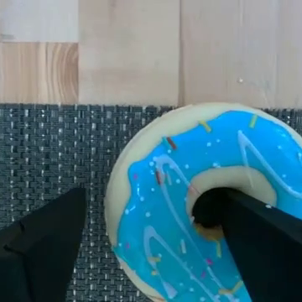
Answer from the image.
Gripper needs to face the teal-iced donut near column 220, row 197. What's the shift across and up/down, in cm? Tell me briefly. The move is 2.4 cm to the right and 0.5 cm up.
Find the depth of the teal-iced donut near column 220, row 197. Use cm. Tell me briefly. About 10.2 cm.
